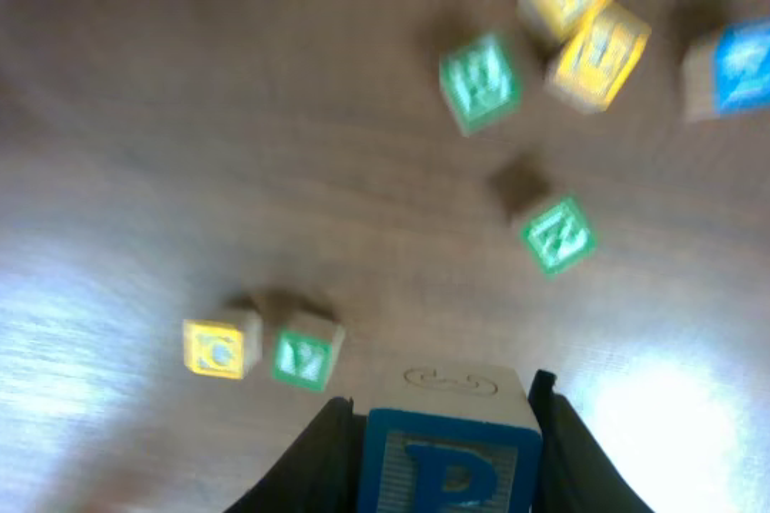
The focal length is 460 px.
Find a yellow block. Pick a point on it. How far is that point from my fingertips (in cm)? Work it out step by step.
Where the fingertips would meet: at (418, 424), depth ~ 9.5 cm
Yellow block: at (602, 52), depth ~ 21.4 cm
Ahead = object depth - fingertip depth = 21.4 - 9.5 = 11.9 cm
Right of the fingertips ~ 8.6 cm
Down from the fingertips ~ -13.0 cm
Total distance = sqrt(ahead**2 + right**2 + down**2) = sqrt(11.9**2 + 8.6**2 + (-13.0)**2) = 19.6 cm
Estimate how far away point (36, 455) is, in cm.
31.5
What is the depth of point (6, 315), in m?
0.292
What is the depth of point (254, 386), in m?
0.296
